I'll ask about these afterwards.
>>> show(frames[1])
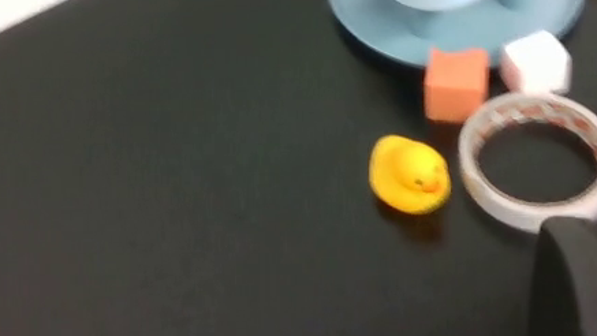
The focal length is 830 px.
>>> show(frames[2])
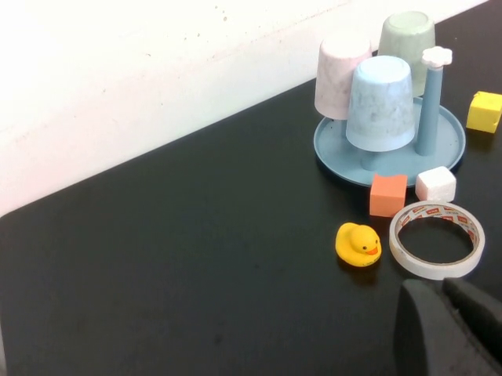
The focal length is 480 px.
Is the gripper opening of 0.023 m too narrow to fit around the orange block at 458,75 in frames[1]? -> Yes.
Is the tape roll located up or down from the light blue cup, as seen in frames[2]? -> Down.
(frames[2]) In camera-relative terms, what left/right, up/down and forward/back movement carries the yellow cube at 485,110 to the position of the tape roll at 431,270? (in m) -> Left 0.120 m / down 0.185 m / back 0.141 m.
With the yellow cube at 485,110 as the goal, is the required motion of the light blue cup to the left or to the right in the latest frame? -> Right.
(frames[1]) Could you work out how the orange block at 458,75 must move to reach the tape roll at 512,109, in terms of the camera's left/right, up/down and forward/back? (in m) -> Right 0.036 m / down 0.023 m / forward 0.002 m.
